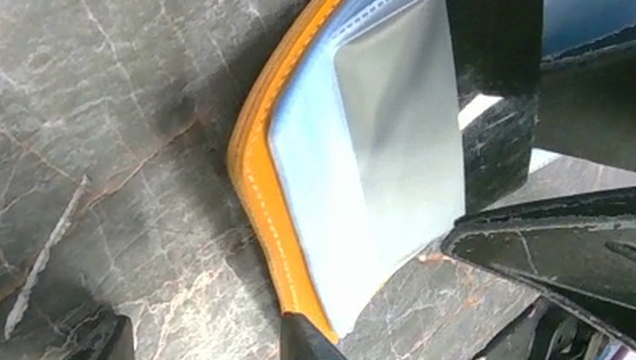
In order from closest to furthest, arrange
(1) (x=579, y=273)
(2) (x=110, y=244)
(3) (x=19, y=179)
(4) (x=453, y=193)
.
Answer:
(3) (x=19, y=179), (2) (x=110, y=244), (1) (x=579, y=273), (4) (x=453, y=193)

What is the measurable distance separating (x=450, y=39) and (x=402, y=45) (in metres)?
0.013

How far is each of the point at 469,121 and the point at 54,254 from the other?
10.9 cm

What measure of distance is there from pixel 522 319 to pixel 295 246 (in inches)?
8.70

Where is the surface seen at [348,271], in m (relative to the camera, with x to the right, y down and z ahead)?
(0.007, 0.024, 0.184)

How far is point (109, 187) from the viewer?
128 millimetres

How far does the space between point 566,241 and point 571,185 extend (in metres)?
0.162

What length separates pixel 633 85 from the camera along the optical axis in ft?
0.630

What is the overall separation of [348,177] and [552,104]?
67mm

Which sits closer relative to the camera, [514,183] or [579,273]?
[579,273]

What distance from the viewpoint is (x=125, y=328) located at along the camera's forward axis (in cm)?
12.5

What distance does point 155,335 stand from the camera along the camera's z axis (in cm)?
15.4

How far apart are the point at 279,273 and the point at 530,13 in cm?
8.5

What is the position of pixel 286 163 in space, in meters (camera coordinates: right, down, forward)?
(-0.007, -0.003, 0.149)

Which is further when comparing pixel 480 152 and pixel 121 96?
pixel 480 152

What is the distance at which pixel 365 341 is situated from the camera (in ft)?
0.773

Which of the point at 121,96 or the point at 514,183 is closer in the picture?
the point at 121,96

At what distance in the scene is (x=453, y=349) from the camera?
29.8cm

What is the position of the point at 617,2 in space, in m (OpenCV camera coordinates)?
(0.077, -0.046, 0.199)

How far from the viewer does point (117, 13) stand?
11.7 cm

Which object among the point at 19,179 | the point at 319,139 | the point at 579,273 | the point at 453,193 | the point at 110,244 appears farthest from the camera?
the point at 453,193

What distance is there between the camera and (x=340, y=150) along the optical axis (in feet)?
0.526

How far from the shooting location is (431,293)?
25.9 centimetres
